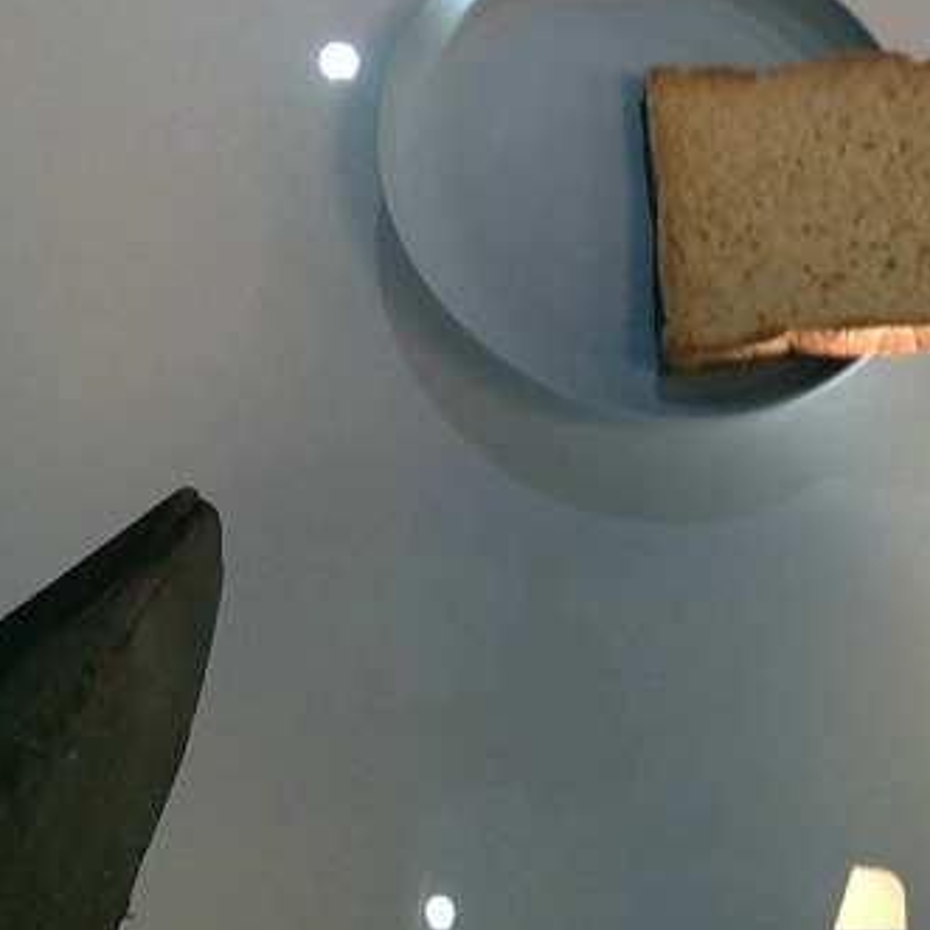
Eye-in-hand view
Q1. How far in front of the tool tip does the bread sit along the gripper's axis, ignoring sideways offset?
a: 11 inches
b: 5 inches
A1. a

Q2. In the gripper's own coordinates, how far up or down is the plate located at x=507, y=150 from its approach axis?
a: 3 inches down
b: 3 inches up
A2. a

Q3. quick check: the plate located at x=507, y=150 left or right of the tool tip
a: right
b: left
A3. b

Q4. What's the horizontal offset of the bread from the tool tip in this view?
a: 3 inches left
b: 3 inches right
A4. b

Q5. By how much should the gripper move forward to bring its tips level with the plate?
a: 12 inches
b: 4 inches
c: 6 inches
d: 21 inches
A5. a

